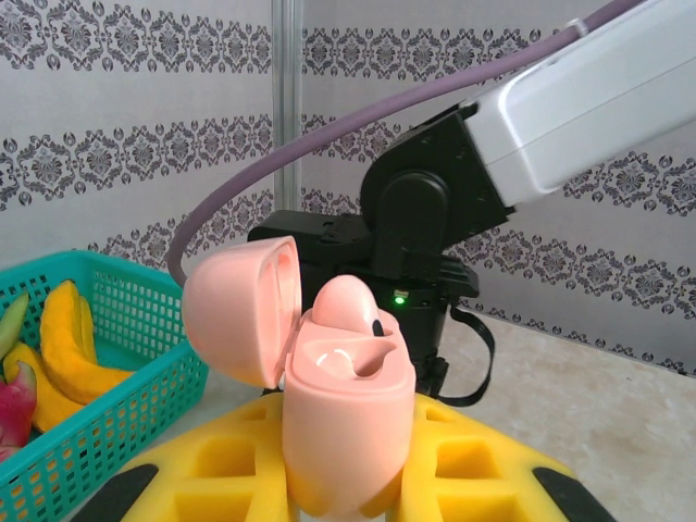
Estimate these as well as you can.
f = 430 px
Operator: What's the 3D distance the spot at (184, 411) to the spot at (326, 101)?
Robot: Roughly 53.5 centimetres
Operator: For this image, determine the depth of the spot at (76, 290).
Robot: Roughly 46.9 centimetres
Operator: For the spot at (326, 101) and the spot at (184, 411), whose distance to the camera is larger?
Robot: The spot at (326, 101)
Operator: what is distance of the spot at (688, 405) to the camera
Robot: Roughly 46.0 centimetres
